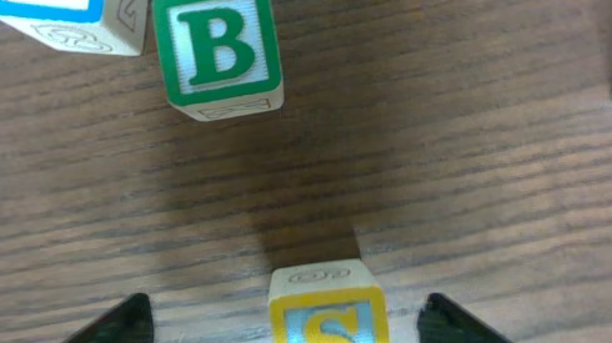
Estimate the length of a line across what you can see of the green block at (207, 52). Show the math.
True size ≈ 3.0 cm
Edge pixels: (160, 60), (277, 41)
Size in the image = √((277 - 160)² + (60 - 41)²) = 119 px
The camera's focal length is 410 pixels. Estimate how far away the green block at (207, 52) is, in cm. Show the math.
Distance from the camera = focal length · true size / size in the image = 410 · 3.0 / 119 = 10.3 cm
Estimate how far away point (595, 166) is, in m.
0.13
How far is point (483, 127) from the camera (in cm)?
13.2
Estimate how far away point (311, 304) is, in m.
0.10
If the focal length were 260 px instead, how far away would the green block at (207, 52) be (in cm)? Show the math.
Distance from the camera = focal length · true size / size in the image = 260 · 3.0 / 119 = 6.6 cm
